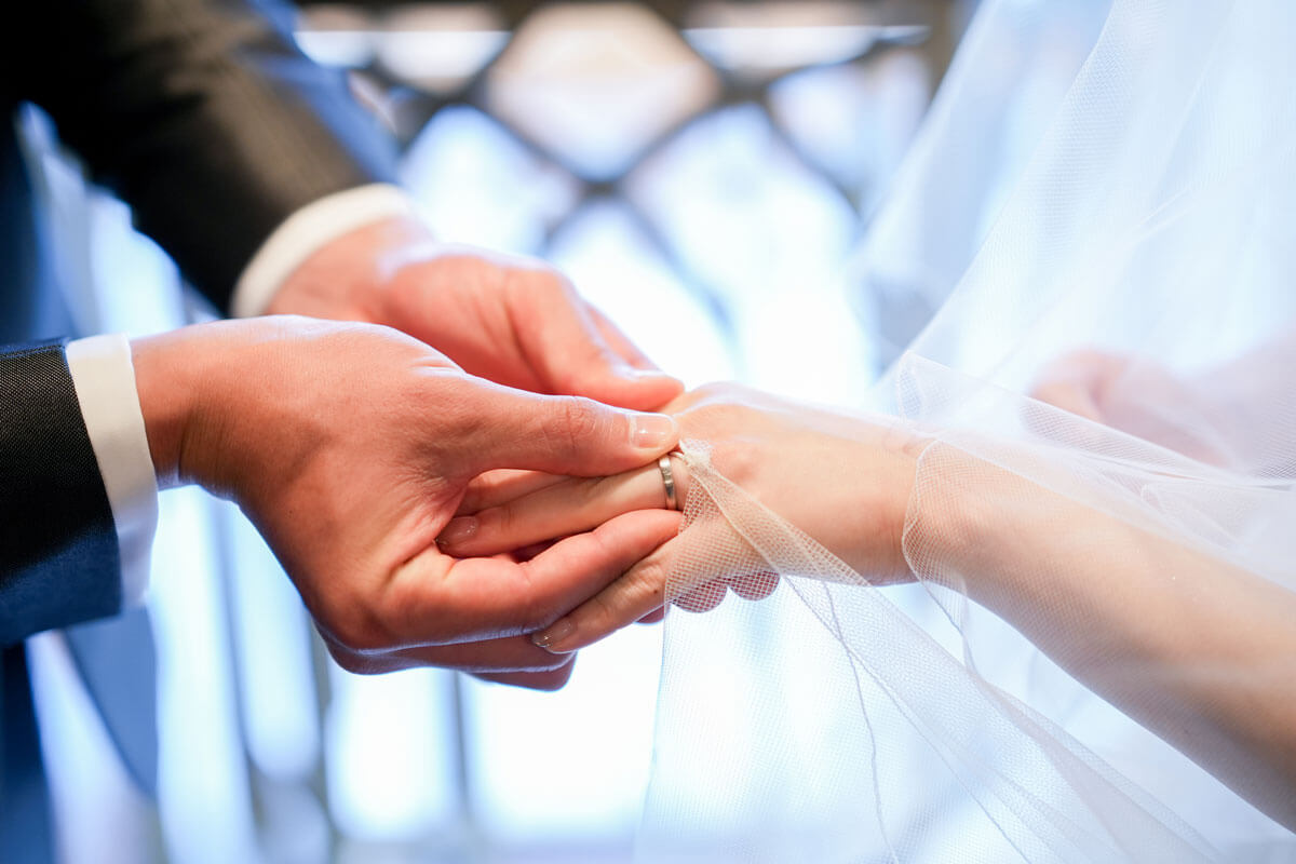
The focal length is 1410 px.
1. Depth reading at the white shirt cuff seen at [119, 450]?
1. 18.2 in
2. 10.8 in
1
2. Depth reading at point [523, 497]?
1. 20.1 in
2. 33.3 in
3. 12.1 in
1
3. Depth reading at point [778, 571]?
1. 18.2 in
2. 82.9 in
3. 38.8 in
1
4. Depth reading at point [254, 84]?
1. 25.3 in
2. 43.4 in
1
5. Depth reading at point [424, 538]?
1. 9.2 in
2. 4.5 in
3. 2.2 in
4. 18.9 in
4
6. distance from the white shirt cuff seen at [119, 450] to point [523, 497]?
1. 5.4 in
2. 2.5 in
1
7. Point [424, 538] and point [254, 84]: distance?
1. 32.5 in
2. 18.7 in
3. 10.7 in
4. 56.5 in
3
